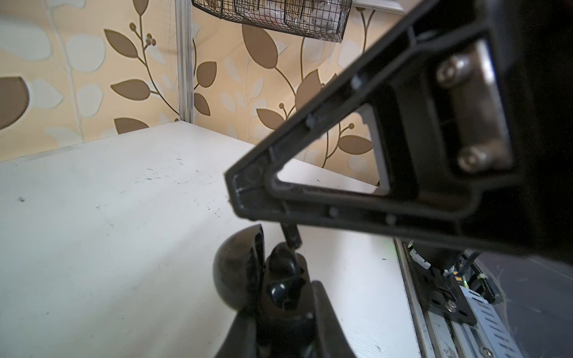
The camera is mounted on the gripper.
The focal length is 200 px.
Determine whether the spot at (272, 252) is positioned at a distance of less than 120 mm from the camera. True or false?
true

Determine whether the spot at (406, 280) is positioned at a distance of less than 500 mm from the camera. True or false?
true

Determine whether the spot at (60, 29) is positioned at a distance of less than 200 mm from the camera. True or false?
false

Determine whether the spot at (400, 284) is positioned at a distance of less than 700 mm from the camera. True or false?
true

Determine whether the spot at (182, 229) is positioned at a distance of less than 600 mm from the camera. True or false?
true

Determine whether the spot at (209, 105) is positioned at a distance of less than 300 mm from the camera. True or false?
false

